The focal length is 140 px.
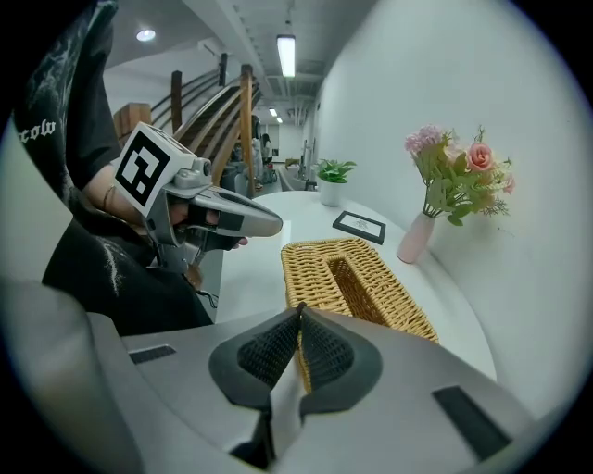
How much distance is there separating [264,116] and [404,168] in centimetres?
502.4

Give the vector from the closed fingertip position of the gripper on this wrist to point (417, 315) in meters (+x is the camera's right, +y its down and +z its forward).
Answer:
(0.130, 0.027, 0.005)

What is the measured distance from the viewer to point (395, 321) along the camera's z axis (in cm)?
10.9

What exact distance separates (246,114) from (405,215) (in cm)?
279.1

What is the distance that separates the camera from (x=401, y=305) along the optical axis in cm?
12.2

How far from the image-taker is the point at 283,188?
1.093 metres

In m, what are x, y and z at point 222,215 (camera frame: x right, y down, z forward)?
(-0.078, -0.024, 0.130)

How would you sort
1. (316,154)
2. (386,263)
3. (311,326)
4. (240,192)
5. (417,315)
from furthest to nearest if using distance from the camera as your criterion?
(316,154) > (240,192) > (386,263) > (417,315) > (311,326)

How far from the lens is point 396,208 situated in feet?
1.621

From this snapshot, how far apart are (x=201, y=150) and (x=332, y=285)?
1.724 metres

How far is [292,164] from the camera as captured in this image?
4530 millimetres

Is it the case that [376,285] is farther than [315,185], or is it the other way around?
[315,185]

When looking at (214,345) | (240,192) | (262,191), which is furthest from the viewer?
(262,191)

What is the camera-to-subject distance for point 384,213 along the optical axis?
0.572m

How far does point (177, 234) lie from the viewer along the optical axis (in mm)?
131

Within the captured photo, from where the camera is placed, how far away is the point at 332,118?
1360 mm

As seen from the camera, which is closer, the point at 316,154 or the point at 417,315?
the point at 417,315

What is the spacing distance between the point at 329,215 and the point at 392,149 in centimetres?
42.4

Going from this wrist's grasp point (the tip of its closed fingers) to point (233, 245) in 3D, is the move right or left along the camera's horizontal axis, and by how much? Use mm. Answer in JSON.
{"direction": "left", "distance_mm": 92}

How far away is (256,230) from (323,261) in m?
0.090

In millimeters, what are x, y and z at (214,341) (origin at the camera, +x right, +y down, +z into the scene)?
(-41, 49, 52)

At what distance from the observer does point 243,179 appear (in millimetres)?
2006

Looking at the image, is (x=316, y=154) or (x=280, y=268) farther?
(x=316, y=154)

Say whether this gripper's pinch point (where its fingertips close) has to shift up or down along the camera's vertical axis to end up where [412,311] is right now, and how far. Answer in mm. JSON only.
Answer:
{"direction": "down", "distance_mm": 24}

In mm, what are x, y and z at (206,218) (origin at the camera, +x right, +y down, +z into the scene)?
(-98, -22, 130)

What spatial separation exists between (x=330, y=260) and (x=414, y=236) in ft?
0.813

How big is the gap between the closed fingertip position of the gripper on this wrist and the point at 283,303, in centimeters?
13.5
